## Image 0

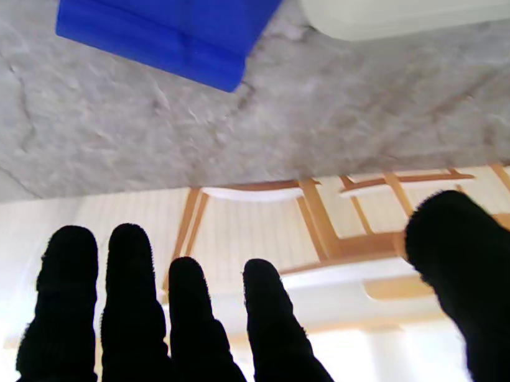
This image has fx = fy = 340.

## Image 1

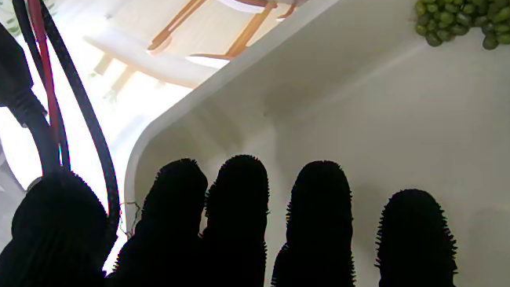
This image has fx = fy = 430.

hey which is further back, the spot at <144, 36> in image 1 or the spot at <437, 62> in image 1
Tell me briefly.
The spot at <144, 36> in image 1 is further.
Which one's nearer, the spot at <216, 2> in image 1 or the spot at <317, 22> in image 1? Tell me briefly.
The spot at <317, 22> in image 1, I think.
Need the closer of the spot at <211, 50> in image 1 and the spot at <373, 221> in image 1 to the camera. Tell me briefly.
Closer: the spot at <373, 221> in image 1
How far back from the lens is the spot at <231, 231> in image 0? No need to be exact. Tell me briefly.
About 15in.
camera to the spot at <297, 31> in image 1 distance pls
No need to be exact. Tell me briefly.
8in, roughly.
